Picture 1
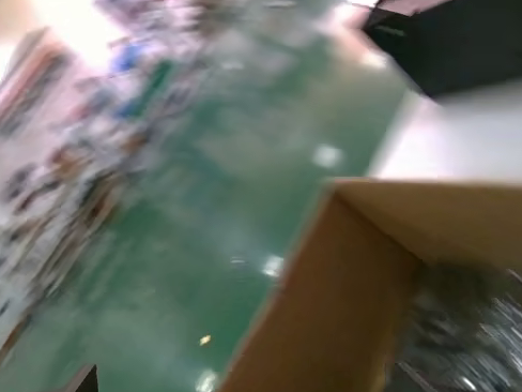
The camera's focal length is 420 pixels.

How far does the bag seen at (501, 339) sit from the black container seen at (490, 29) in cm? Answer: ~30.7 cm.
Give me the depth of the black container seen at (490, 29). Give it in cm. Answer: ~44.9 cm.
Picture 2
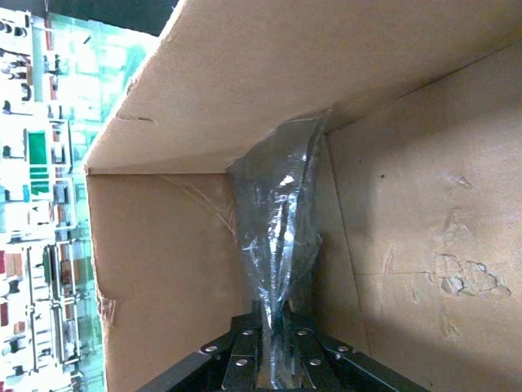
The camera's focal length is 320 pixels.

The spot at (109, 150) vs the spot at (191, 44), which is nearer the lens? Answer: The spot at (191, 44).
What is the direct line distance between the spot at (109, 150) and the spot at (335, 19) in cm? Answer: ~16.6 cm.
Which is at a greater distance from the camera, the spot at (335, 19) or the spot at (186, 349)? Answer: The spot at (186, 349).
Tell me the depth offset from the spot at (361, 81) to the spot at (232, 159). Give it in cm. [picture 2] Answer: ~11.2 cm.
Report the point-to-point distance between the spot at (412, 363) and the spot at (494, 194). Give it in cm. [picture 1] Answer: ~20.6 cm.
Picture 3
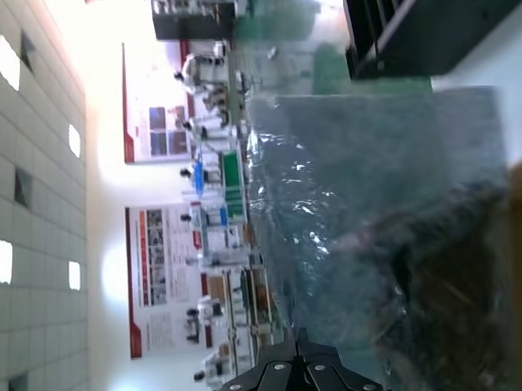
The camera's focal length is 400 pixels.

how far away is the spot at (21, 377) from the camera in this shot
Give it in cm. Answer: ~481.0 cm.
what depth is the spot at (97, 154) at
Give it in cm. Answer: ~770.0 cm.
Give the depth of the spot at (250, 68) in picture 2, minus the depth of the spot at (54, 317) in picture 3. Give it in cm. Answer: -563.0 cm.
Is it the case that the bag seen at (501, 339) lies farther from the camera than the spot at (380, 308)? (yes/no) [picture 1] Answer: No.
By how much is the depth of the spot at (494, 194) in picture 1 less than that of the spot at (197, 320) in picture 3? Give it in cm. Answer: 717.1 cm.
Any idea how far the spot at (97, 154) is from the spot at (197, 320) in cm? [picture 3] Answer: ~368.5 cm.
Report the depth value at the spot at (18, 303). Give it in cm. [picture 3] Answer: ~488.3 cm.
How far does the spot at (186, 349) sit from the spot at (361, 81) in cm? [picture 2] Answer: ~25.0 cm.
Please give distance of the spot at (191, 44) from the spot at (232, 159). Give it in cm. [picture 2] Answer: ~16.8 cm.
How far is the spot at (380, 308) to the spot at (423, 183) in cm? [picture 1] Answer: ~17.7 cm.
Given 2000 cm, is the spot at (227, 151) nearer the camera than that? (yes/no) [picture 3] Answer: Yes.
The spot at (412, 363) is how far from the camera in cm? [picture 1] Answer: ~39.1 cm.
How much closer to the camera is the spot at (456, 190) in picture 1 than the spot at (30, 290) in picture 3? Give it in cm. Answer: 492.7 cm.
